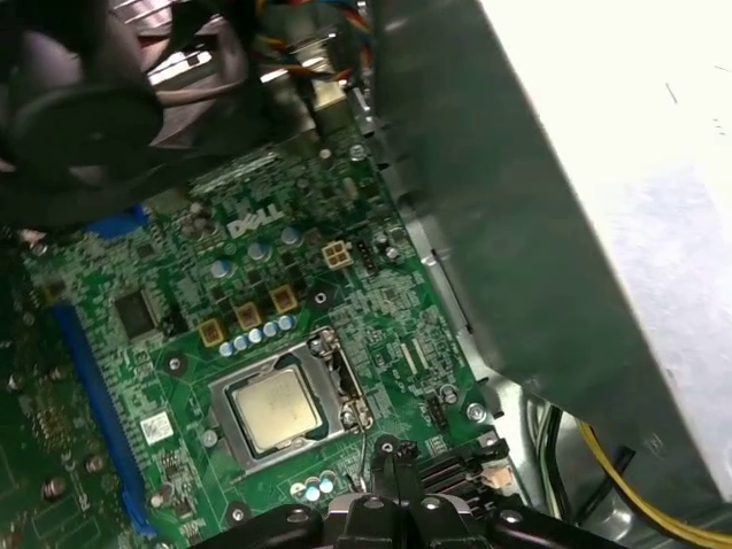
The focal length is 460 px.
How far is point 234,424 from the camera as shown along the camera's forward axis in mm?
205

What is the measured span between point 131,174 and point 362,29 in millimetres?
94

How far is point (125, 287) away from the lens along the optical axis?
0.215m

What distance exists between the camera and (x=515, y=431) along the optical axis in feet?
0.704

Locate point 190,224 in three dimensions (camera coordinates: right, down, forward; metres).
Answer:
(-0.081, -0.023, 0.209)

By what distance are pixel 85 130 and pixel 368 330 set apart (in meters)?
0.135

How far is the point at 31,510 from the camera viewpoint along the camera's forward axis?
15.1cm

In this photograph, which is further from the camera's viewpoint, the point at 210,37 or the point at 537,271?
the point at 210,37

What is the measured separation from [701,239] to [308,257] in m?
0.164

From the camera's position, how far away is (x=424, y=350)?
210 mm

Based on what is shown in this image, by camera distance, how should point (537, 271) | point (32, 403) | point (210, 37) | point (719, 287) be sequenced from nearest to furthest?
1. point (719, 287)
2. point (537, 271)
3. point (210, 37)
4. point (32, 403)

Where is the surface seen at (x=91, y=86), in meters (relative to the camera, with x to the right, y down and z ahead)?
(-0.064, -0.044, 0.106)

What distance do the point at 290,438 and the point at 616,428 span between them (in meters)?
0.144

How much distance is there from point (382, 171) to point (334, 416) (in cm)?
11.8

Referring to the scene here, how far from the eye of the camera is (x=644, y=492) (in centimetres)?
21.4

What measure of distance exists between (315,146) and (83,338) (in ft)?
0.462

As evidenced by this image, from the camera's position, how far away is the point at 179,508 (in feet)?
0.671

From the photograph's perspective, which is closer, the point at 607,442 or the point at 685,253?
the point at 685,253

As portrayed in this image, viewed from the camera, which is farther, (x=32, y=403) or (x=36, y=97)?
(x=32, y=403)

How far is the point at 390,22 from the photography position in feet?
0.420

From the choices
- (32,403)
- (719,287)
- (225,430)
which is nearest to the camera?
(719,287)

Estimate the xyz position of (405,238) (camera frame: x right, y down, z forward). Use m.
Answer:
(0.018, -0.017, 0.214)

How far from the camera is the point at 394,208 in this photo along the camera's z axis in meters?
0.215
